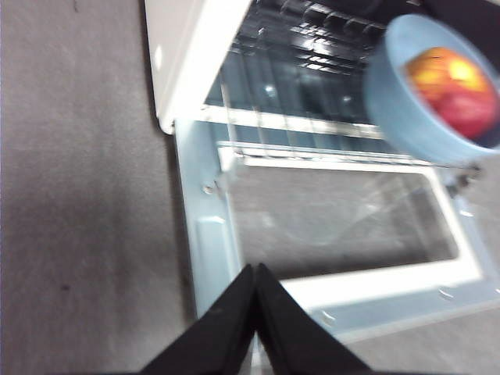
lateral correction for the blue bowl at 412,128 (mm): right 105
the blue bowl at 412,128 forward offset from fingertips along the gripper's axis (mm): 136
